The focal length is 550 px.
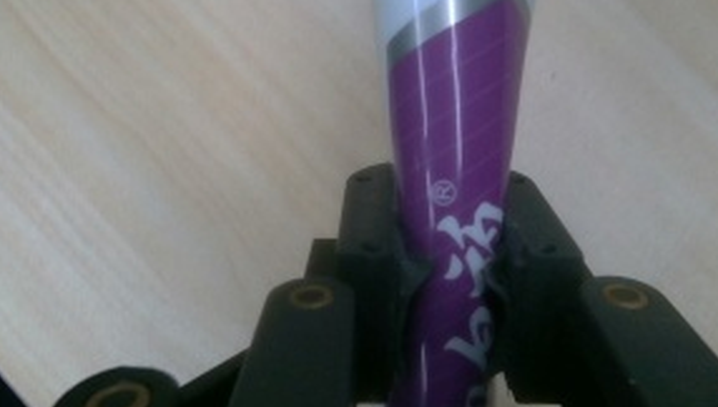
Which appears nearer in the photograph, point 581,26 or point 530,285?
point 530,285

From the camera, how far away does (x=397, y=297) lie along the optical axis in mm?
79

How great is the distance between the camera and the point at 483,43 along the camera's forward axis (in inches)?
3.07

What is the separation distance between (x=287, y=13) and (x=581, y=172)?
97mm

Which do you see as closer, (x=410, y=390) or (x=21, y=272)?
(x=410, y=390)

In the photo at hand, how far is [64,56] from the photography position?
6.55 inches

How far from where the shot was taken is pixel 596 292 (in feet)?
0.233

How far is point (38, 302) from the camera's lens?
16.7 centimetres

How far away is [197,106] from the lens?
0.534ft

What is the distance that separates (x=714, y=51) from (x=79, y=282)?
19.6cm

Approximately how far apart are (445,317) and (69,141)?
13.6 cm

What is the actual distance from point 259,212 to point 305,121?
0.029m

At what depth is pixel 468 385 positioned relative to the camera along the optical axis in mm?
82

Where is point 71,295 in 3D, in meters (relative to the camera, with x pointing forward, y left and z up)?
(0.166, 0.085, -0.027)

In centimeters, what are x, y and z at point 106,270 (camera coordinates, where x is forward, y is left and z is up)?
(16.5, 7.4, -1.9)

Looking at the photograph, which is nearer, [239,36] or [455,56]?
[455,56]

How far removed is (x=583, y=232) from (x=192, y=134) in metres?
0.117

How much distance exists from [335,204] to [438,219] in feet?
0.258

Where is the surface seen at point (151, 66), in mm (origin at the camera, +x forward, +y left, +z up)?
(164, 62, 41)

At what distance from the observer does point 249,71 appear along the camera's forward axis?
161mm

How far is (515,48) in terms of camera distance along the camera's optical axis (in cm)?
8.1
